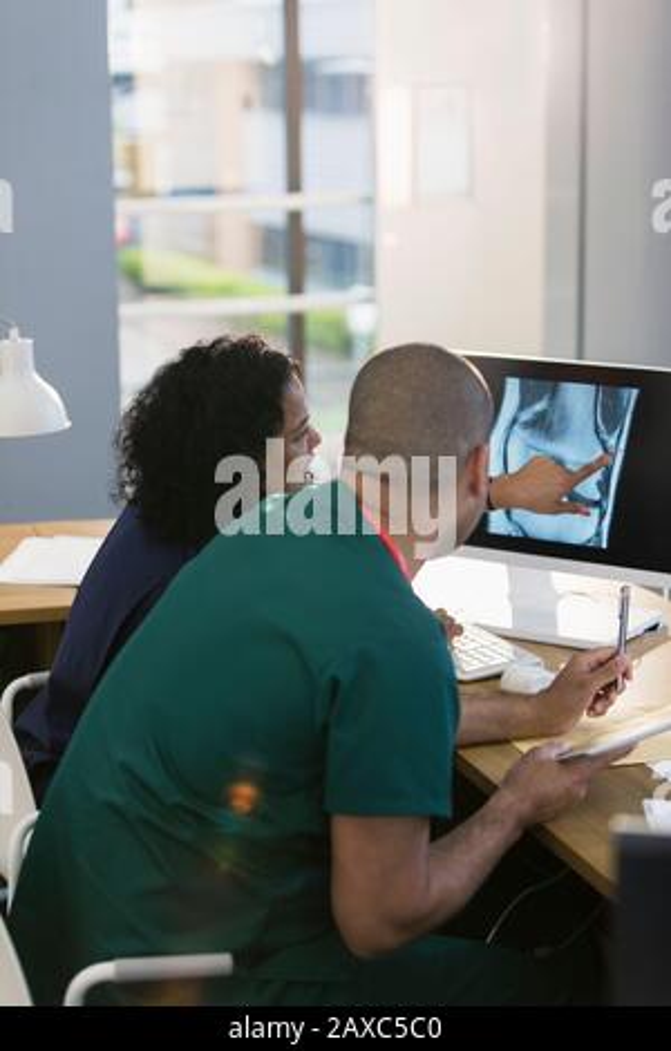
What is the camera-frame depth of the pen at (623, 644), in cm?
255.7
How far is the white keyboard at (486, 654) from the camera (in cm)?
288.1
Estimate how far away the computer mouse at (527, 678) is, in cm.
274.2
